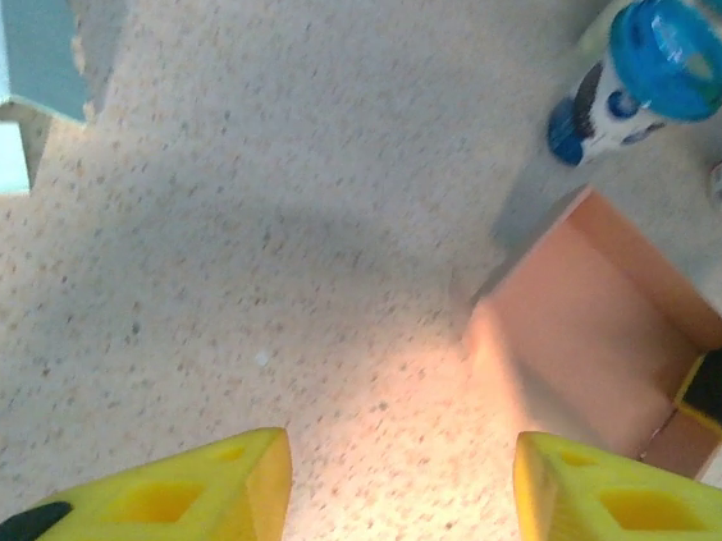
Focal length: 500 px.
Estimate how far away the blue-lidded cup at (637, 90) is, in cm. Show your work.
True span ≈ 7.9 cm
Opposite edges: (613, 23), (652, 131)
Span in the image = √((652 − 613)² + (131 − 23)²) = 115 px
Distance = focal length × true span ÷ span in the image = 500 × 7.9 ÷ 115 = 34.3 cm
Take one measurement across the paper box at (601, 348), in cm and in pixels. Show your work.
True span ≈ 15.1 cm
Opposite edges: (512, 259), (710, 457)
Span in the image = √((710 − 512)² + (457 − 259)²) = 280 px
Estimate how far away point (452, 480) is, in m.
0.283
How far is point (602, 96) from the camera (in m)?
0.349
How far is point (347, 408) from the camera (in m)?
0.275
